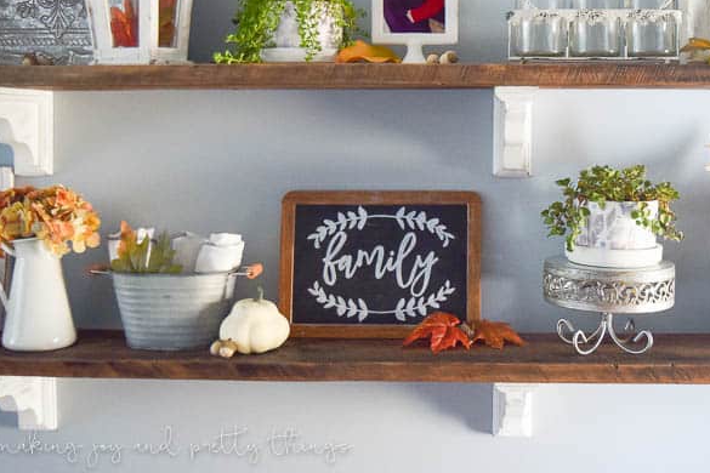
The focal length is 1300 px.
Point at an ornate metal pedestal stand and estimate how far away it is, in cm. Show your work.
Pixel: (608, 300)
Edge pixels: (545, 297), (672, 302)
Apparent span = √((672 - 545)² + (302 - 297)²) = 127 px
True span ≈ 17.3 cm
Distance from the camera = focal length × true span / apparent span = 1300 × 17.3 / 127 = 177.1 cm
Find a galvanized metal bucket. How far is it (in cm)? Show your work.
Pixel: (175, 307)
Edge pixels: (120, 315), (256, 275)
Apparent span = √((256 - 120)² + (315 - 275)²) = 142 px
True span ≈ 19.4 cm
Distance from the camera = focal length × true span / apparent span = 1300 × 19.4 / 142 = 177.6 cm
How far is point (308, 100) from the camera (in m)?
1.929
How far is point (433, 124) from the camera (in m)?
1.925
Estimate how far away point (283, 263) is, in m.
1.894
